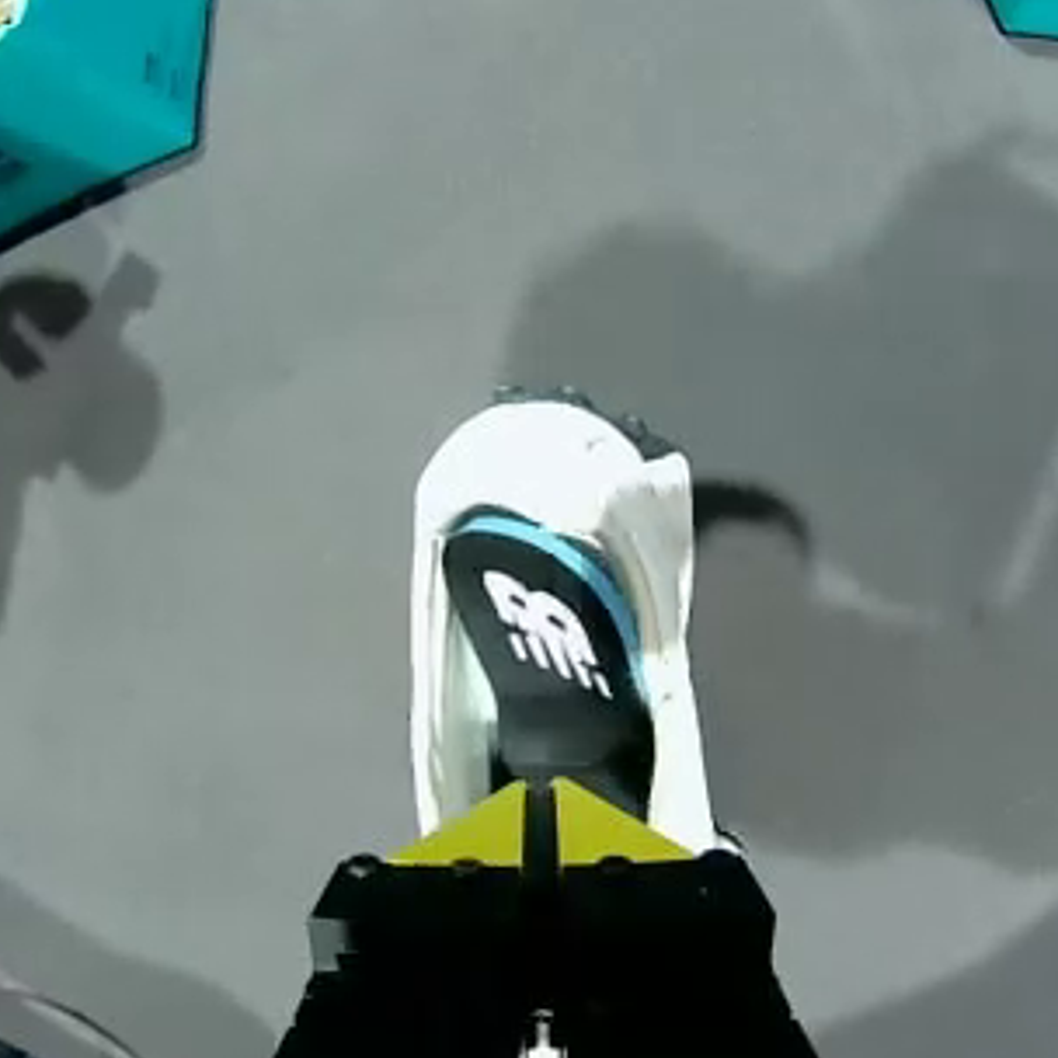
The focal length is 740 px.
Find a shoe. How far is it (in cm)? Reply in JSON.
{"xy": [551, 569], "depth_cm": 17.8}
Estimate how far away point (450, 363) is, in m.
0.300
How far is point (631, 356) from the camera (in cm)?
28.7
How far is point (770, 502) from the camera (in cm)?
27.9
